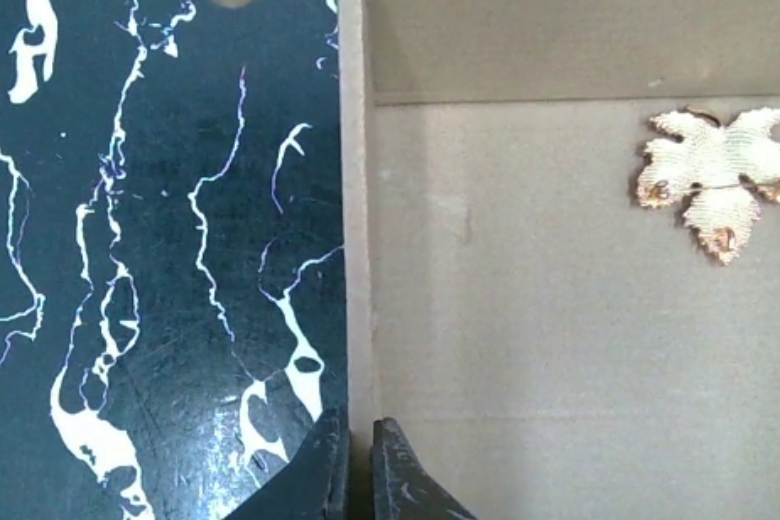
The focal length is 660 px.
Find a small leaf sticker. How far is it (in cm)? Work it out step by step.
Pixel: (713, 164)
Edges: (719, 121), (722, 261)
Apparent span = √((722 − 719)² + (261 − 121)²) = 140 px
Actual span ≈ 3.9 cm
Depth = focal length × actual span ÷ apparent span = 660 × 3.9 ÷ 140 = 18.4 cm
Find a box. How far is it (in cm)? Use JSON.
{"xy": [606, 390], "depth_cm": 17.8}
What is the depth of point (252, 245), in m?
0.190
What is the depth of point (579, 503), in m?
0.177
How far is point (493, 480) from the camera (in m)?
0.178
